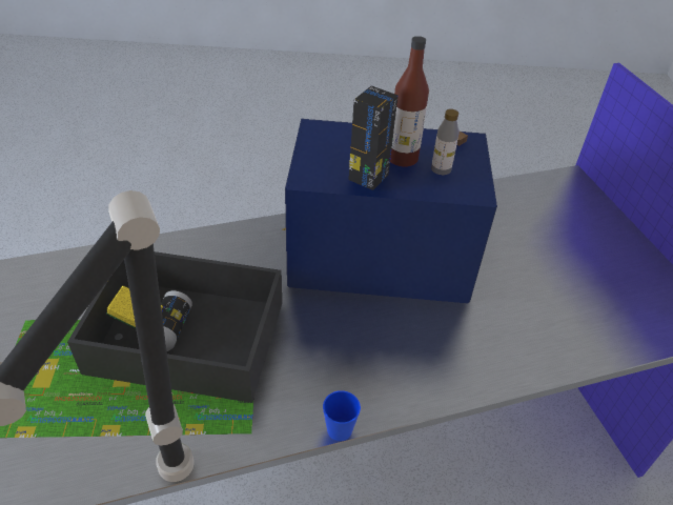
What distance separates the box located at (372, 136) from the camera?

1.33 m.

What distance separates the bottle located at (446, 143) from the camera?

1.42 m.

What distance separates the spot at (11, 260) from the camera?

1.67 m.

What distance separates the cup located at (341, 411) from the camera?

1.35 m.

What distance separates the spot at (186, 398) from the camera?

1.39 m.

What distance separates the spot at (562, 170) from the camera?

2.06 m.

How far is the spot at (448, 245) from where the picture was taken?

1.49 m.

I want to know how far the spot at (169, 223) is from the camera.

2.88 m.

